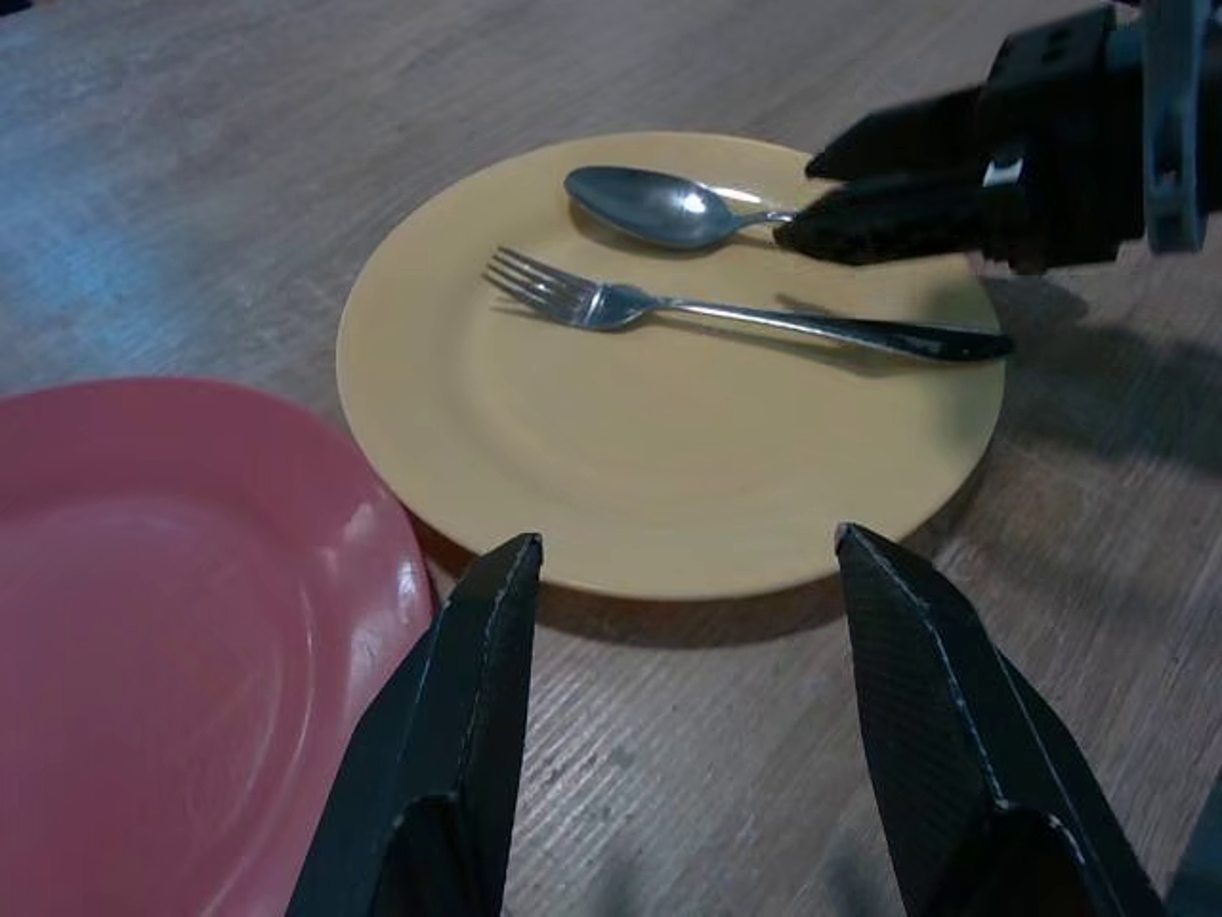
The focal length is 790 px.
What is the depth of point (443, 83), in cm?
42.0
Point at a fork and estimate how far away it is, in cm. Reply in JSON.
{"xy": [575, 300], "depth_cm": 29.1}
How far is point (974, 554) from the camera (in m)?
0.237
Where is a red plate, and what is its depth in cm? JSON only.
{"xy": [214, 583], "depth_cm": 22.5}
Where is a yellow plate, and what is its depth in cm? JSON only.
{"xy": [684, 459], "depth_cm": 24.8}
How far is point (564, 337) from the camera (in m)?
0.284
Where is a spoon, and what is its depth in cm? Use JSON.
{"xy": [673, 211], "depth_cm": 30.9}
